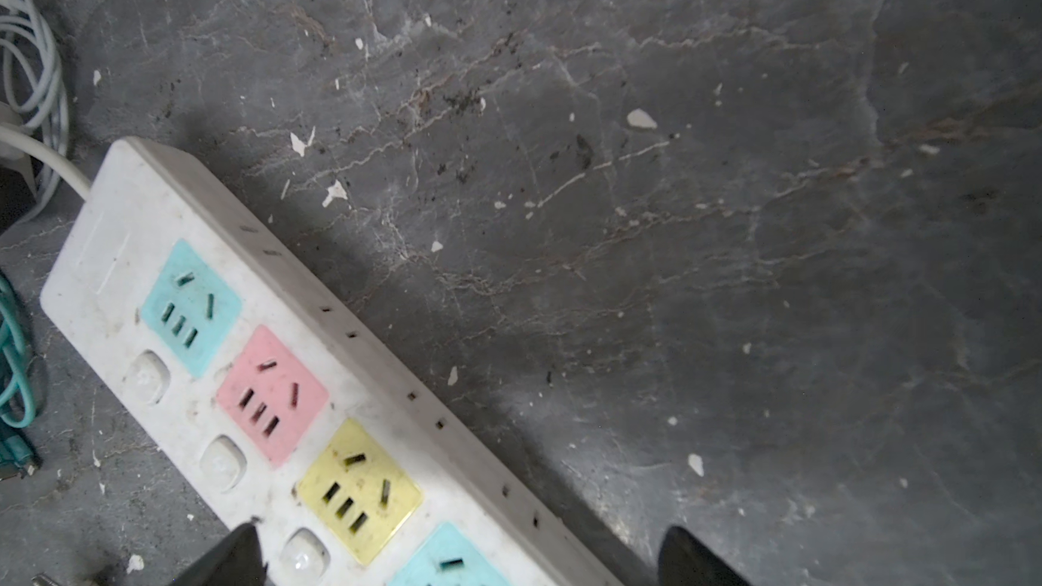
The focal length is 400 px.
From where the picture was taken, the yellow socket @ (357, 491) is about 12.8 centimetres away.
